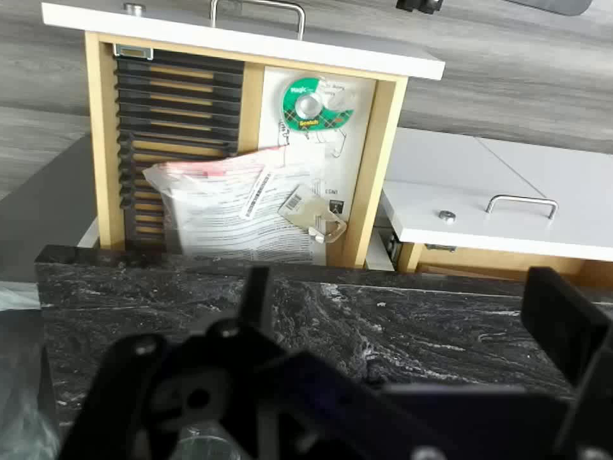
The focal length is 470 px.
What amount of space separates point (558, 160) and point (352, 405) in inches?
52.14

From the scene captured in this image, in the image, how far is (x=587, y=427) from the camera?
0.075 m

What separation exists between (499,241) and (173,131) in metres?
0.459

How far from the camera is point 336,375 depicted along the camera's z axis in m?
0.091

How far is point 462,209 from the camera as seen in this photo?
69.2 cm

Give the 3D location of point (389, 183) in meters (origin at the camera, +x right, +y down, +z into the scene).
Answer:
(0.129, -0.072, 0.730)

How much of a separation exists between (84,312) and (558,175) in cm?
103.3

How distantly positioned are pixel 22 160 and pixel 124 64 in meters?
1.070

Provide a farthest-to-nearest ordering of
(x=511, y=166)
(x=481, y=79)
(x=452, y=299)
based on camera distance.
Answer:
(x=481, y=79) → (x=511, y=166) → (x=452, y=299)

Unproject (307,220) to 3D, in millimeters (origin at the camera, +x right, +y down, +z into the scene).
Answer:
(2, -15, 693)

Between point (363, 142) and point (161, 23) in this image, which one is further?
point (363, 142)

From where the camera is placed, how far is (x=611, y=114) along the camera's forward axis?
1426 mm

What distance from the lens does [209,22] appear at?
0.526 metres

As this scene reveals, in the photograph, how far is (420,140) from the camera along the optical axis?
3.923 feet

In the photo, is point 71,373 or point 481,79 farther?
point 481,79

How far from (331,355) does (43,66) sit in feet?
3.836

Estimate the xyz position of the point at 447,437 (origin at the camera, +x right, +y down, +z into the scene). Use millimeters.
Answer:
(23, 34, 77)

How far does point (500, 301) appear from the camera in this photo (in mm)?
635

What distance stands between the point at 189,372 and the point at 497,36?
142.4cm

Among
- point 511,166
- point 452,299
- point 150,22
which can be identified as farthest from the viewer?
point 511,166

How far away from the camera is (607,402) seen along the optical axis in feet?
0.272

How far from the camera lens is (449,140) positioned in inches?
49.16

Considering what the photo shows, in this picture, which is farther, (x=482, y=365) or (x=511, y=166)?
(x=511, y=166)
